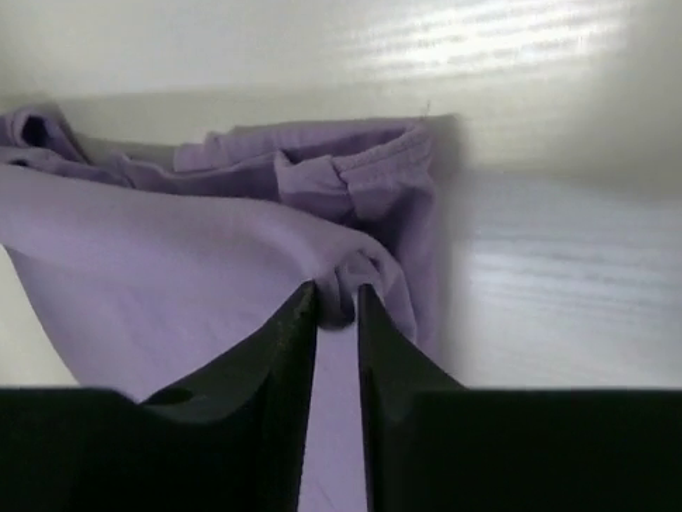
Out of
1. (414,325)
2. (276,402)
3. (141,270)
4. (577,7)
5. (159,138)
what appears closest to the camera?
(276,402)

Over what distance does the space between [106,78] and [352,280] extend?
0.17m

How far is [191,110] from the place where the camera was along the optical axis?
0.23 m

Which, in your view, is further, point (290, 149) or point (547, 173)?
point (290, 149)

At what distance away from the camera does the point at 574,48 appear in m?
0.13

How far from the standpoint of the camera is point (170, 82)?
22.8 centimetres

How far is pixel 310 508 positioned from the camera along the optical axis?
0.26 metres

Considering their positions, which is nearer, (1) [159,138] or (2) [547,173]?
(2) [547,173]

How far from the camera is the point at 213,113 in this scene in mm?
221

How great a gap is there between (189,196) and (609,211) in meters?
0.15

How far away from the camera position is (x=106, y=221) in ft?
0.73

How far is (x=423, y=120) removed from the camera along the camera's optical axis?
167 millimetres

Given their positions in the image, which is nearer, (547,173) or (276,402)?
(276,402)

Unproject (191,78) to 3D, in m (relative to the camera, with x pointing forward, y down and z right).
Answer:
(0.220, -0.072, -0.060)

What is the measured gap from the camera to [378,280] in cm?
16.6

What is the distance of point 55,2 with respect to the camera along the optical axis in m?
0.25

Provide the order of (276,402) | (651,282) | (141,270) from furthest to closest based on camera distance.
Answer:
1. (141,270)
2. (651,282)
3. (276,402)

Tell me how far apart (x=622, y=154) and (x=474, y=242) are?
53 mm

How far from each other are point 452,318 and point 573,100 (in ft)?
0.29

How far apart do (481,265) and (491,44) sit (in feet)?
0.23

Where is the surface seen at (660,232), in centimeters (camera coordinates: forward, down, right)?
(14.1, -0.6, 8.4)

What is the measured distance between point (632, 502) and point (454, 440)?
0.034 feet

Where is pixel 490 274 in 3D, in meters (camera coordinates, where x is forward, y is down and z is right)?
(0.179, 0.006, 0.048)
